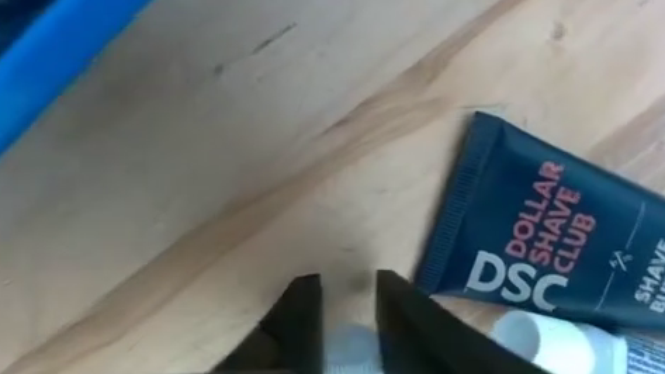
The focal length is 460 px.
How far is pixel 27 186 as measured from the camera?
0.09 metres

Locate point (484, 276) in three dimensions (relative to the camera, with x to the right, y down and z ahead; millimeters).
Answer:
(37, 22, 114)

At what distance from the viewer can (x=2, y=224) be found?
87mm

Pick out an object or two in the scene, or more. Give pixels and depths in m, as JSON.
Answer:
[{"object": "dark tube", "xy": [586, 253], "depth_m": 0.112}]

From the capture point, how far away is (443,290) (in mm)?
114

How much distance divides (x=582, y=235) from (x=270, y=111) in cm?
8.0

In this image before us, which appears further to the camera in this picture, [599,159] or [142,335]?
[599,159]

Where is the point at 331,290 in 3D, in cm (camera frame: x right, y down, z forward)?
(-0.1, 2.5, 11.0)

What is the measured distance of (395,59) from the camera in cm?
10.4

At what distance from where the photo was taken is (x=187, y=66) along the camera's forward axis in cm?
9.2

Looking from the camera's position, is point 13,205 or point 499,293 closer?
point 13,205

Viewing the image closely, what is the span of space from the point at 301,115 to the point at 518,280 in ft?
0.22

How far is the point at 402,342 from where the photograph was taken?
0.266 ft

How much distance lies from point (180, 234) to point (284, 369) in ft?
0.15

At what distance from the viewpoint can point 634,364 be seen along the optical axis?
4.52 inches

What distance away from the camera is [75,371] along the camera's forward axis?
0.10 meters

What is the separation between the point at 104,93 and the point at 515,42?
0.303 ft
